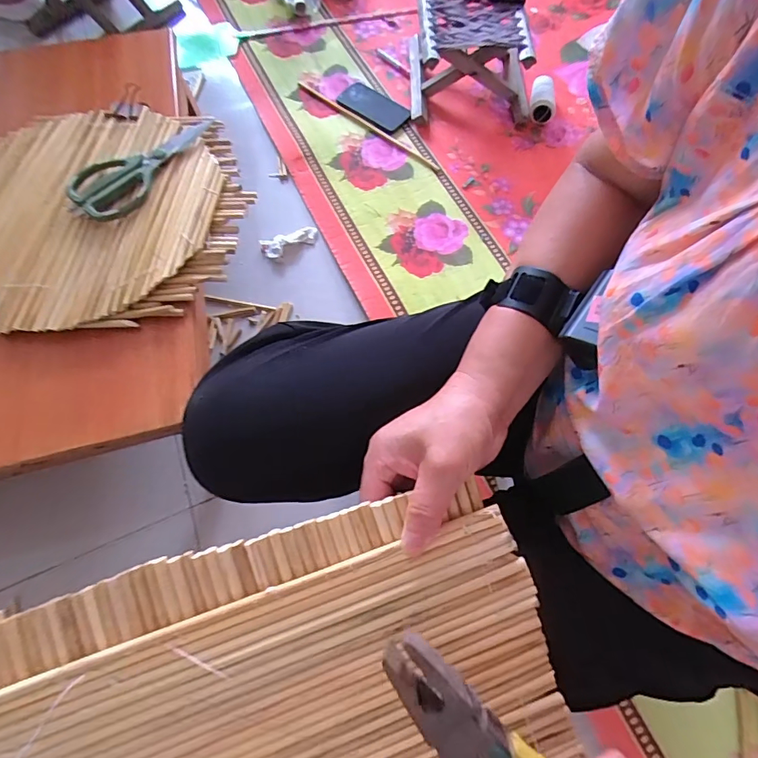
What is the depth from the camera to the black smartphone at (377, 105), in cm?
98.4
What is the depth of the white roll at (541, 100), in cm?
100.2
